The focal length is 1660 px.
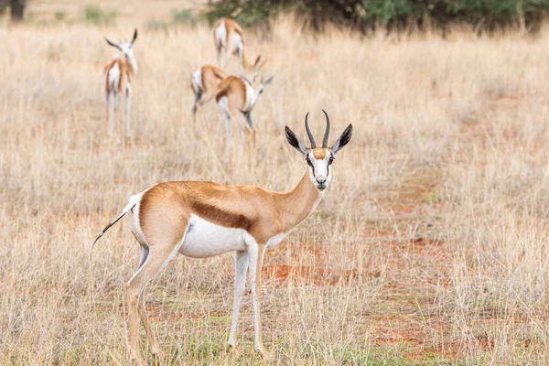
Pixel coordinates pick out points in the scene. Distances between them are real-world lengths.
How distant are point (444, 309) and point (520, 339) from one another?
89 cm

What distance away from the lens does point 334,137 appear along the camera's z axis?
706 inches

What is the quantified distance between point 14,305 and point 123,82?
1003 centimetres

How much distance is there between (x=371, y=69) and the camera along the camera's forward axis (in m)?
24.4

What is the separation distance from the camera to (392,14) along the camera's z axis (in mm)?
31703

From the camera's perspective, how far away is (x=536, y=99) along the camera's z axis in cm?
2139

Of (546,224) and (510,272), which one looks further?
(546,224)

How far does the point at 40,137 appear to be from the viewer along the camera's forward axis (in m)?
17.2

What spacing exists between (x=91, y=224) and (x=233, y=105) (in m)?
4.98

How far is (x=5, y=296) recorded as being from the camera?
8.52 m

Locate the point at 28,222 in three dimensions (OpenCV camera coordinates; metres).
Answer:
(-1.78, 0.29, 11.98)

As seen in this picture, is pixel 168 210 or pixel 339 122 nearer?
pixel 168 210

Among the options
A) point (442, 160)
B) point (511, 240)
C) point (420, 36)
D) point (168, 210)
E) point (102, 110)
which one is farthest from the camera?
point (420, 36)

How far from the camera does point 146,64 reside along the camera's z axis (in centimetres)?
2570

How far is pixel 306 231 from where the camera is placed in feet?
40.0

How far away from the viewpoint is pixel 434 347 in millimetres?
8156

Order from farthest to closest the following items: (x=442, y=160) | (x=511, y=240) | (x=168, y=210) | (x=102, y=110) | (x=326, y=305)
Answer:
(x=102, y=110)
(x=442, y=160)
(x=511, y=240)
(x=326, y=305)
(x=168, y=210)

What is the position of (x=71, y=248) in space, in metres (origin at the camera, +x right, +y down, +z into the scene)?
(-1.24, 0.40, 10.11)

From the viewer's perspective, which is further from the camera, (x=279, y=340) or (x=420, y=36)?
(x=420, y=36)

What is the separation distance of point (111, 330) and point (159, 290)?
209 centimetres

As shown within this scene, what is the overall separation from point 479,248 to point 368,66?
47.0 ft

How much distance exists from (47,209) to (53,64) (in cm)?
1403

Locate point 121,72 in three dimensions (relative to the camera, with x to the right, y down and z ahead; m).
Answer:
(-1.71, -1.23, 18.45)
